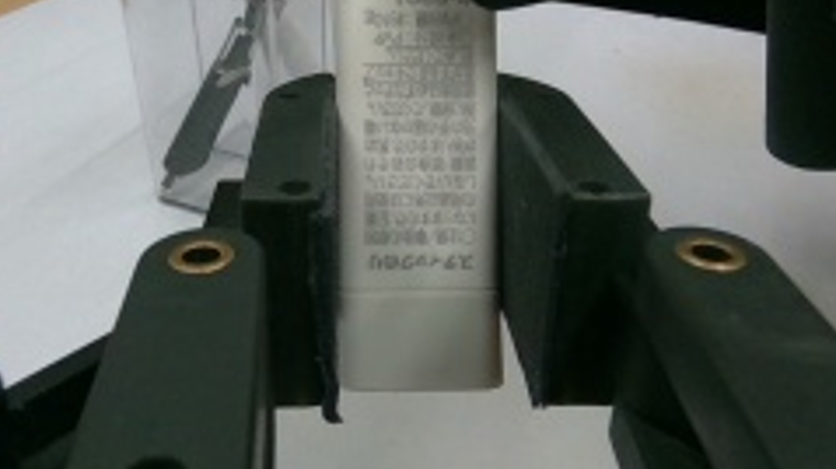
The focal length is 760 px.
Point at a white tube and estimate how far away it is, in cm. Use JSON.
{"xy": [414, 36], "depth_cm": 8.6}
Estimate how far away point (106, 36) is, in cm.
46.4
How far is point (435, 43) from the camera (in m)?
0.09
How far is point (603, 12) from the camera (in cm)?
48.1
